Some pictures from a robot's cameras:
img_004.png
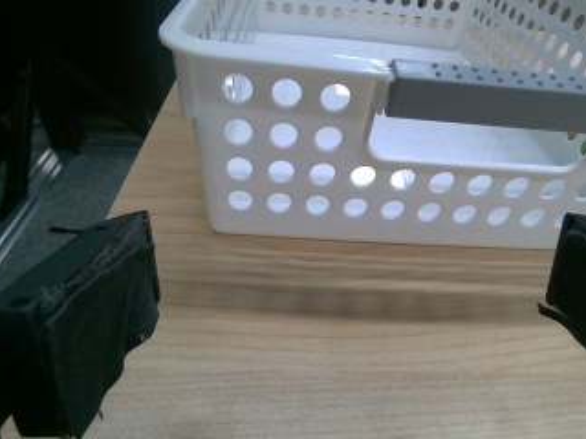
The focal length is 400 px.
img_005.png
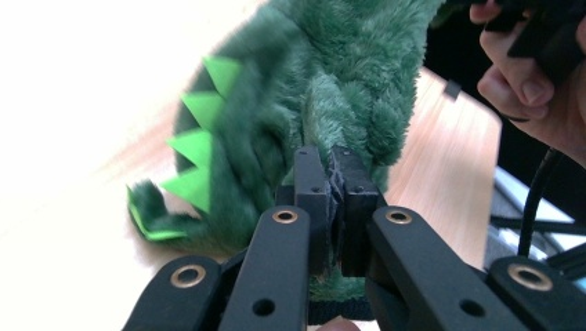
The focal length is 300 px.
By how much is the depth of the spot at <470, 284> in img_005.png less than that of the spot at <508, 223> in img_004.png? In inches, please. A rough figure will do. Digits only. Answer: 5
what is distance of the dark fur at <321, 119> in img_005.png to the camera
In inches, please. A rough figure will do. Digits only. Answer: 5
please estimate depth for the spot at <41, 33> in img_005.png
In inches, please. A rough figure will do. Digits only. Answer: 9
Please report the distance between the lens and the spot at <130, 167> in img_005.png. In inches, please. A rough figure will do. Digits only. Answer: 8
